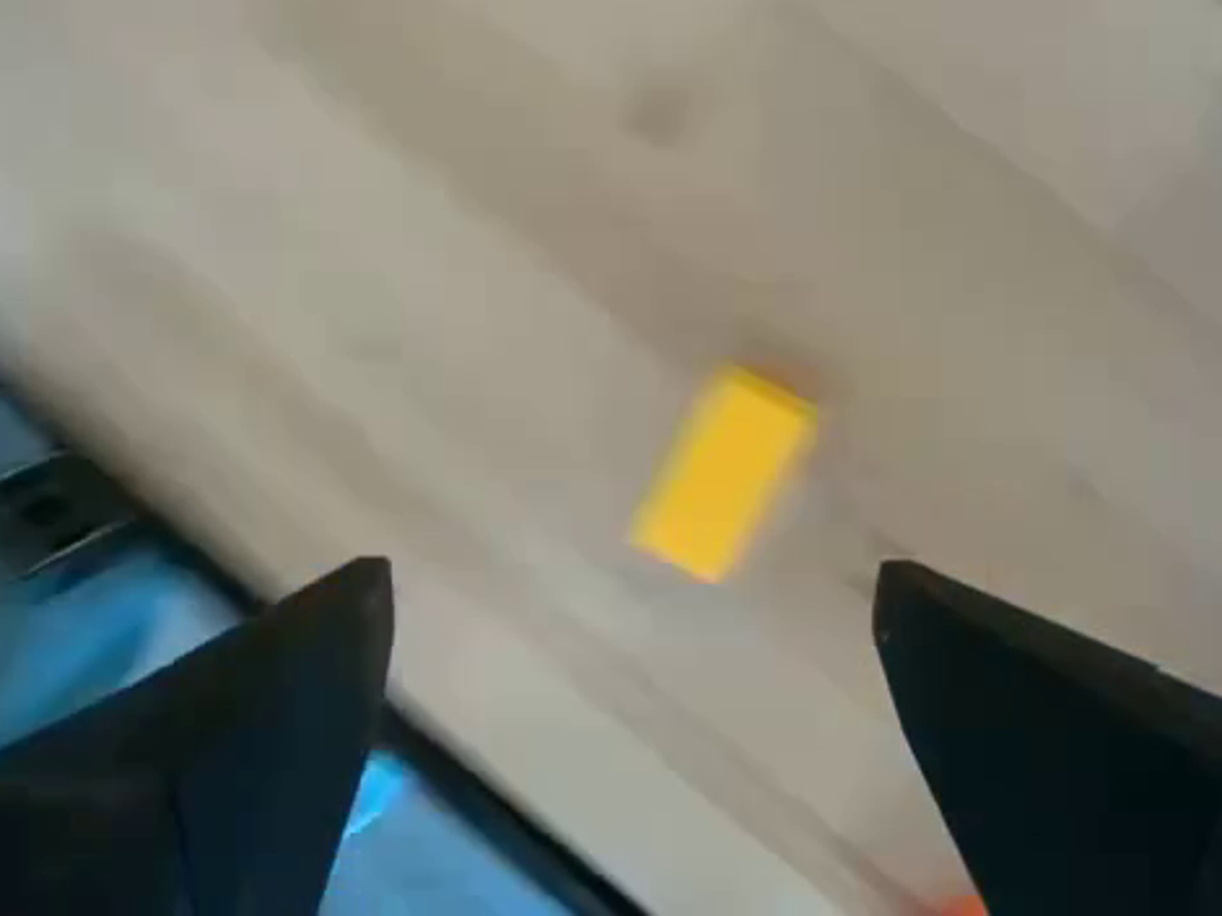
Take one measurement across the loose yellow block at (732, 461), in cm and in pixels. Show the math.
Physical span ≈ 6.5 cm
Opposite edges: (674, 565), (779, 380)
Apparent span = √((779 - 674)² + (565 - 380)²) = 213 px
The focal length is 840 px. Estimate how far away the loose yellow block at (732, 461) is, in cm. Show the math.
Depth = focal length × physical span / apparent span = 840 × 6.5 / 213 = 25.6 cm
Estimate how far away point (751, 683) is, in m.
0.28
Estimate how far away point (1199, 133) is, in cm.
18.7
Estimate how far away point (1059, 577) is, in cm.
23.0
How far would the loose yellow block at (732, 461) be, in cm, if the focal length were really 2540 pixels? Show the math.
Depth = focal length × physical span / apparent span = 2540 × 6.5 / 213 = 77.5 cm
